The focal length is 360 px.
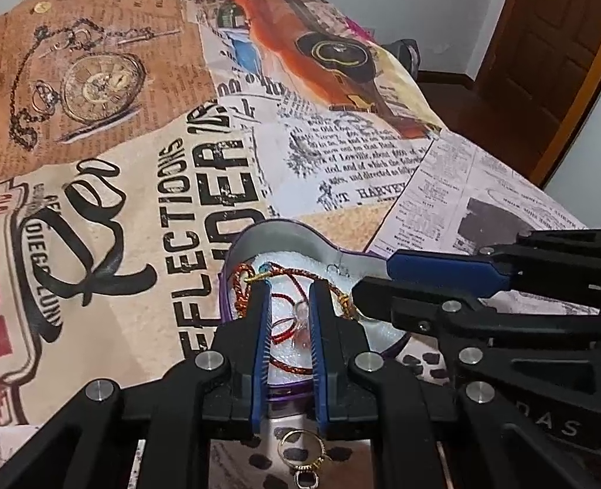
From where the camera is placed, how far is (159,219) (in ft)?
0.716

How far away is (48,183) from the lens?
1.024ft

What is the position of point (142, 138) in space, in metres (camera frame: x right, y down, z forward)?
(-0.147, -0.095, 0.301)

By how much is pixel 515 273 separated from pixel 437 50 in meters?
2.073

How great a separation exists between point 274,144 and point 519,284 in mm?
215

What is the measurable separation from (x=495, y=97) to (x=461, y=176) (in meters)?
1.968

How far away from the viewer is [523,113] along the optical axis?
5.360 feet

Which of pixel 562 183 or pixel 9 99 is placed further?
pixel 562 183

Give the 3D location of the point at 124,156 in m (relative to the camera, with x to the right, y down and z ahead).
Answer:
(-0.158, -0.076, 0.290)

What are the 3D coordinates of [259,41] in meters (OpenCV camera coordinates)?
(-0.076, -0.373, 0.591)

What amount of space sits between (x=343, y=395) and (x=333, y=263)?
0.123 meters

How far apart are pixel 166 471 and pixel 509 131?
218.7cm

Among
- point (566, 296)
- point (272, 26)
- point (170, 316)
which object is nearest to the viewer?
point (566, 296)

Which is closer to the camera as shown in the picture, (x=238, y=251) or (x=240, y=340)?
(x=240, y=340)

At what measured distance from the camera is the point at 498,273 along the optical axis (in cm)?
13.5

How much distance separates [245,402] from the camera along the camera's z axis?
7.4 cm

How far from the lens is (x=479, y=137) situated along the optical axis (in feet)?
5.339

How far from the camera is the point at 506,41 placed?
157.5 centimetres

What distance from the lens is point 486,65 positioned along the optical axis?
5.817 ft

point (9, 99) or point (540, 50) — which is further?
point (540, 50)

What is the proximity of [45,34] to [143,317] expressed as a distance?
19.64 inches

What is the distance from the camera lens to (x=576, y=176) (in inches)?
37.45

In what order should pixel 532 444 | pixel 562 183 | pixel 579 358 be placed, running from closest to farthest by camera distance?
pixel 532 444
pixel 579 358
pixel 562 183
